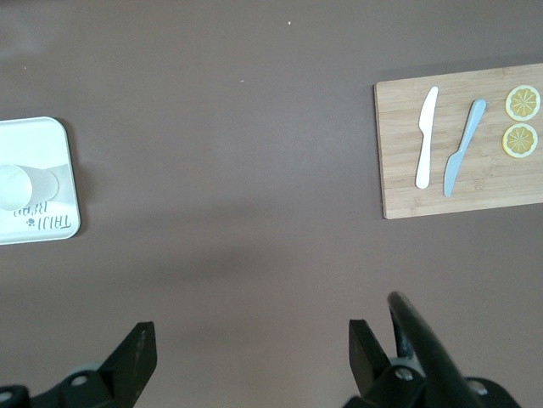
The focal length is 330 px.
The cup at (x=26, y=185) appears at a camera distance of 52.8 centimetres.
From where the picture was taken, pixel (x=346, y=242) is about 59.9 centimetres away.
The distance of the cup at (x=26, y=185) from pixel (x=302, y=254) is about 47.6 centimetres.
